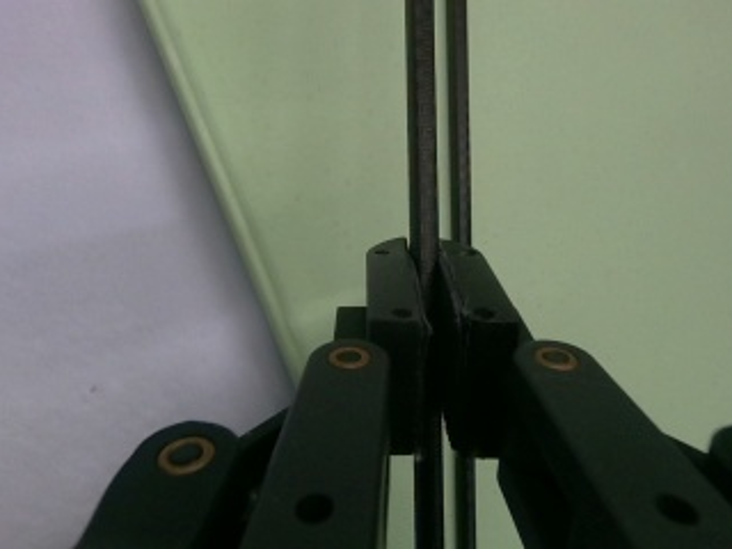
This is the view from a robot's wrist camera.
* **the parallel rod @ (458, 126) observed depth:** 122 millimetres
* **depth to the tray @ (666, 172):** 206 millimetres
* **the point at (21, 245) camera depth:** 109 millimetres
* **measured depth of the point at (181, 72):** 120 millimetres
* **the point at (550, 106) range from camera:** 182 millimetres
* **Distance (the point at (181, 72), the tray @ (666, 172)):** 191 millimetres
* **distance camera to the point at (595, 104):** 193 millimetres
